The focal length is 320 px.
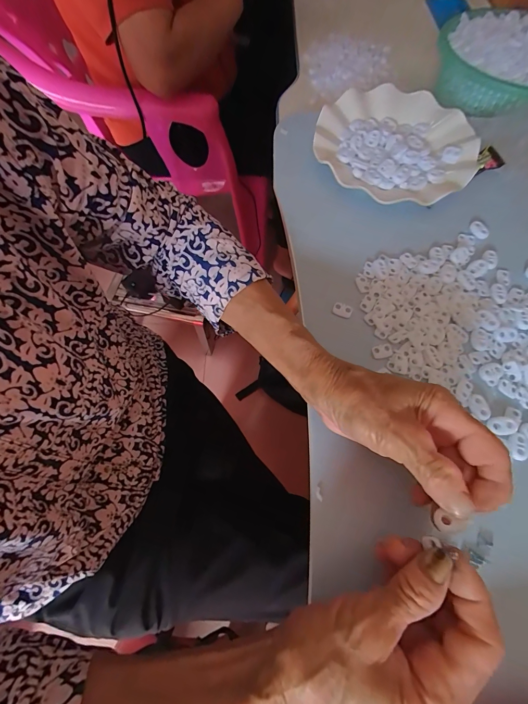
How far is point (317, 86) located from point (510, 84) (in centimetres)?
30.6

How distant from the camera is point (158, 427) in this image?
36.3 cm

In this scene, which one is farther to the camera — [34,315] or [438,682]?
[34,315]

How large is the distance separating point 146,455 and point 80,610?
156 mm

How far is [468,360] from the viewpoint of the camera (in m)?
0.295

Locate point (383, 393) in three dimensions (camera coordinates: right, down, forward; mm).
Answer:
(76, 26, 206)

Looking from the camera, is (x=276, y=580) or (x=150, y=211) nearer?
(x=150, y=211)

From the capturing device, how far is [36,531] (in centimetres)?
22.7

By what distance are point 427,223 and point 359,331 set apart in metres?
0.170

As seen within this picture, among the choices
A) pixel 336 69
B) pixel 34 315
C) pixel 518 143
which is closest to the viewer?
pixel 34 315

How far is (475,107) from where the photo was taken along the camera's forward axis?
0.467 metres

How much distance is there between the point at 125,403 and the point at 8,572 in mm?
144

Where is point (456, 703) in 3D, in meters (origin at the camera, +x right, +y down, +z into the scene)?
(0.089, 0.162, 0.150)

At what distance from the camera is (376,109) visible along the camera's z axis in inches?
16.19

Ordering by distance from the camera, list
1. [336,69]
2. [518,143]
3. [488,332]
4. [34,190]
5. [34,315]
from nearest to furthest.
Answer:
[34,190], [34,315], [488,332], [518,143], [336,69]

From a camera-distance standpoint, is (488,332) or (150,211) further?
(488,332)

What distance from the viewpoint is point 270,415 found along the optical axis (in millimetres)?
1044

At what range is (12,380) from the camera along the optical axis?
195 mm

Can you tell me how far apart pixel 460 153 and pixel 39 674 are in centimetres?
59.2

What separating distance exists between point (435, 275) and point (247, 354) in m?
0.782

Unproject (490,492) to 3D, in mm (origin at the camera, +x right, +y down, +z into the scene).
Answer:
(132, 82, 190)

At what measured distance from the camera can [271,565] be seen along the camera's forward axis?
36.1cm

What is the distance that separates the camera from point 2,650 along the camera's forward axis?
225 mm
